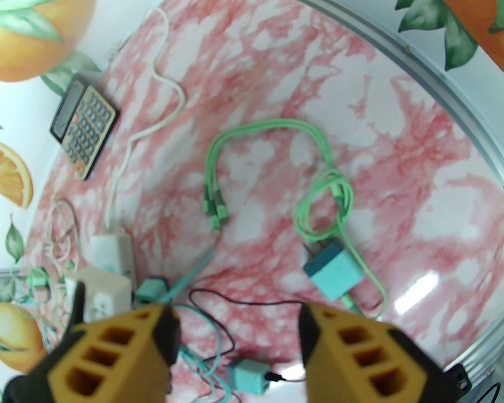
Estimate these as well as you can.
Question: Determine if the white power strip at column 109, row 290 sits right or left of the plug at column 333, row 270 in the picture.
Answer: Left

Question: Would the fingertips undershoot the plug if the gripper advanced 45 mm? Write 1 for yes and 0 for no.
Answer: 1

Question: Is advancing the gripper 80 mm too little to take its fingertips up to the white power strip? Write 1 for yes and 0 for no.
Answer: 0

